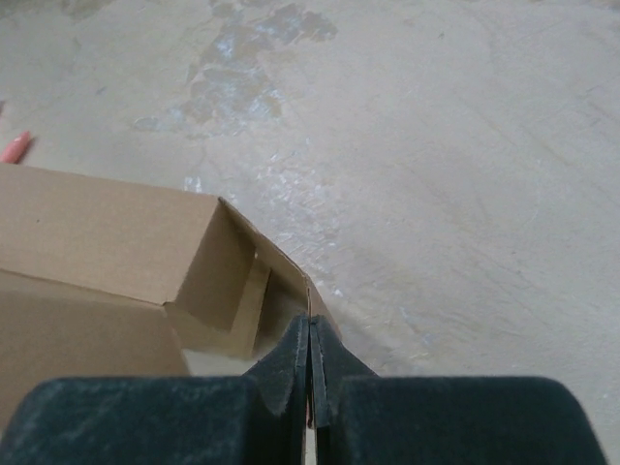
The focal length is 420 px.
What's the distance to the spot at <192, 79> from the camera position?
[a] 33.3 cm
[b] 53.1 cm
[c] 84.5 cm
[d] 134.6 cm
a
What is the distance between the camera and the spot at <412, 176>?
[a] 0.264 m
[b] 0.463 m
a
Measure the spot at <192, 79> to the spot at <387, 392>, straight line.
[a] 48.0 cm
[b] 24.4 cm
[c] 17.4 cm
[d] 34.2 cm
d
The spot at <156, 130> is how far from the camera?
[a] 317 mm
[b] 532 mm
a
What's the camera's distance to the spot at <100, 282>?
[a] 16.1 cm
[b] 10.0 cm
a
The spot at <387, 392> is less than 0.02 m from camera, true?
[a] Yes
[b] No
b
